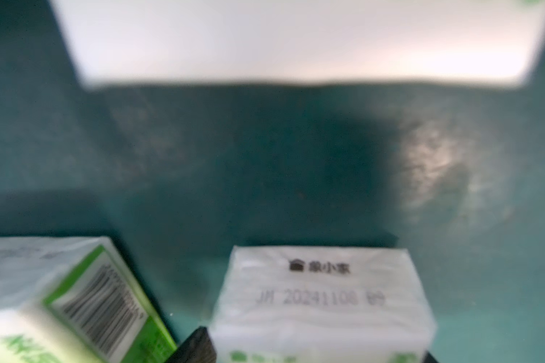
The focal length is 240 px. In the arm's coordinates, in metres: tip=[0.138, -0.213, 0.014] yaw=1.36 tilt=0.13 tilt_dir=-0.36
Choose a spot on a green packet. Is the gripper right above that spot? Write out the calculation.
Green packet: pixel (62, 326)
Where the gripper would land: (303, 312)
Error right in the picture ~ -0.066 m
Error up in the picture ~ 0.029 m (measured parallel to the ground, though from here the point appears below the landing spot)
Picture right, in the arm's axes = (cos(yaw), sin(yaw)) = (cos(1.36), sin(1.36)) = (0.209, 0.978)
Picture up, in the arm's axes = (-sin(yaw), cos(yaw)) = (-0.978, 0.209)
Move = error right * picture right + error up * picture up = -0.066 * (0.209, 0.978) + 0.029 * (-0.978, 0.209) = (-0.042, -0.058) m
New position = tip + move = (0.138, -0.213) + (-0.042, -0.058) = (0.096, -0.271) m
Distance to move = sqrt((-0.042)**2 + (-0.058)**2) = 0.072 m
Lined up (within 0.02 m)? 0.072 >= 0.02, so no
